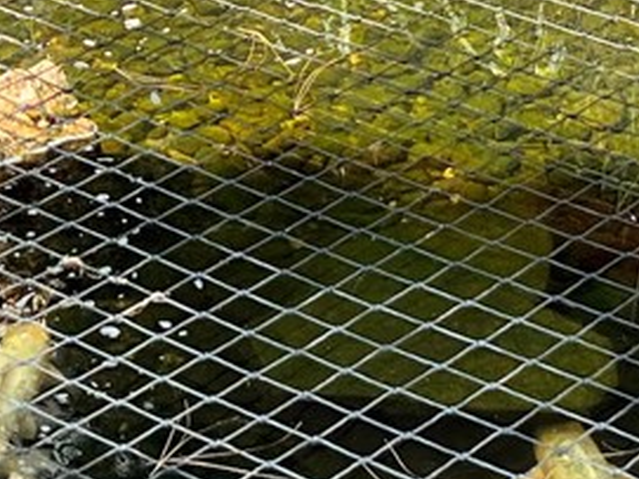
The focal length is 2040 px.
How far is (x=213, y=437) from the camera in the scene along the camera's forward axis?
369 centimetres

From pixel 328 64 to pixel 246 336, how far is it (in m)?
1.07

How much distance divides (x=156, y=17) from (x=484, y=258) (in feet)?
4.41

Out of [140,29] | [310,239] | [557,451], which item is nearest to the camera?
[557,451]

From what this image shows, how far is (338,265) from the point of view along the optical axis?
4.12 metres

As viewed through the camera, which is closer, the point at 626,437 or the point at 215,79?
the point at 626,437

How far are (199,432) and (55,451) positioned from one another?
0.26 m

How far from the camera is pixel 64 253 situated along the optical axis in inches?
163

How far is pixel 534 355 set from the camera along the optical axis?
3.80 meters

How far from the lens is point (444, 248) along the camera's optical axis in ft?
13.5

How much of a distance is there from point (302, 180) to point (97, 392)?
82 cm

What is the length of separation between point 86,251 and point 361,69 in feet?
3.04

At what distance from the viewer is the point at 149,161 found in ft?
14.6

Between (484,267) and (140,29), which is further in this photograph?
(140,29)

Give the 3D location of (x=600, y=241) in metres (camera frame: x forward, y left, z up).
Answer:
(4.10, -0.56, 0.00)

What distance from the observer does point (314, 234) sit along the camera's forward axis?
4.20 metres

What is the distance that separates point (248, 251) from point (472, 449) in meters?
0.78

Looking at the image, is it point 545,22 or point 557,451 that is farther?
point 545,22

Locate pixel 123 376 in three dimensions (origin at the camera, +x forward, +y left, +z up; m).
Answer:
(3.87, 0.37, -0.26)

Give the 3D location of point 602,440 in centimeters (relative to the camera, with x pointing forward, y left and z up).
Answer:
(364, -51, -36)

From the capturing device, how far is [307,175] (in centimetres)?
437

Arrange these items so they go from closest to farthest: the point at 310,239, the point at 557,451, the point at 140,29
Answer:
1. the point at 557,451
2. the point at 310,239
3. the point at 140,29

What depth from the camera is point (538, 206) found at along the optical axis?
423 cm
